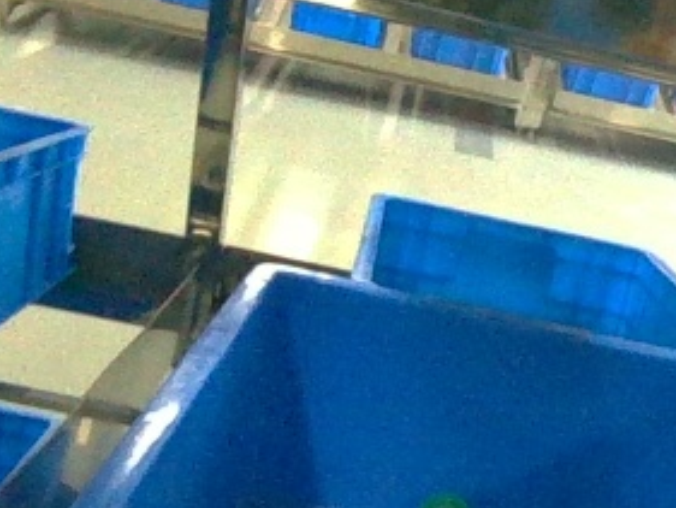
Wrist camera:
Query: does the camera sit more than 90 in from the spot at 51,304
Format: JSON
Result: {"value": false}
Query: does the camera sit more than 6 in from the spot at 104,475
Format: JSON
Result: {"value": true}
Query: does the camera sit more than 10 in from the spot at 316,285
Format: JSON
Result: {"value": true}
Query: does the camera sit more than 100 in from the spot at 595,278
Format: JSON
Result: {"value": false}
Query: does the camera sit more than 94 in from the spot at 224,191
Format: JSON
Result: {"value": false}
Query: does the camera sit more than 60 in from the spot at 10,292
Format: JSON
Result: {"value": false}
